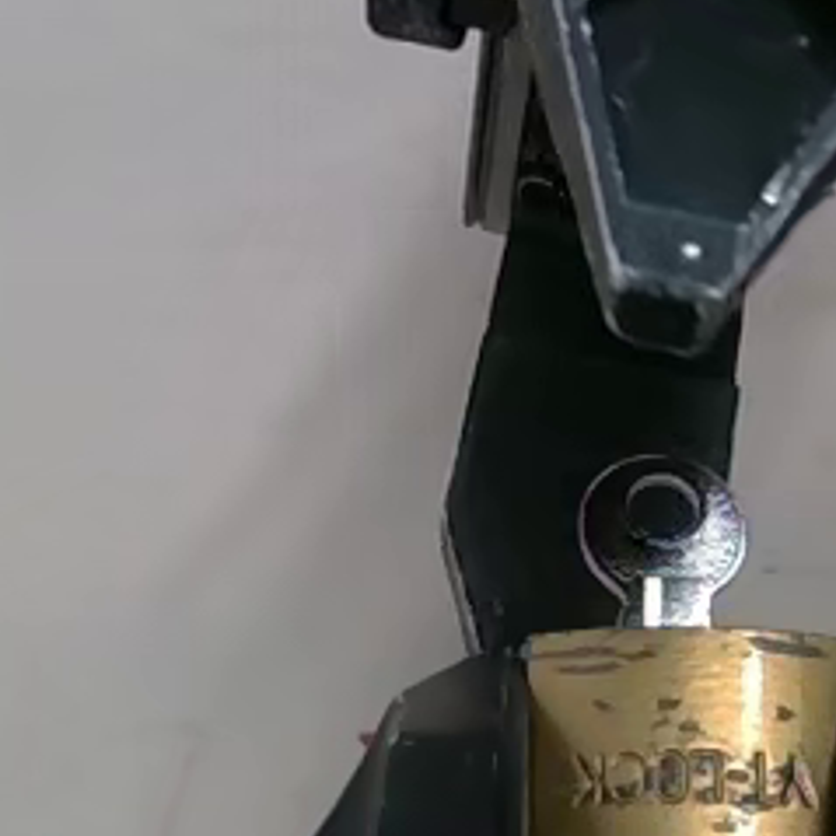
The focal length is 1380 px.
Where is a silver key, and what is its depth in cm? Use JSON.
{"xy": [662, 529], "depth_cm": 11.3}
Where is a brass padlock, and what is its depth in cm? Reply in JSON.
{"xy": [697, 792], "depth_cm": 9.1}
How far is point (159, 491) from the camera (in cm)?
25.8
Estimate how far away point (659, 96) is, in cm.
7.4
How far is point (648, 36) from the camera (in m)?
0.074
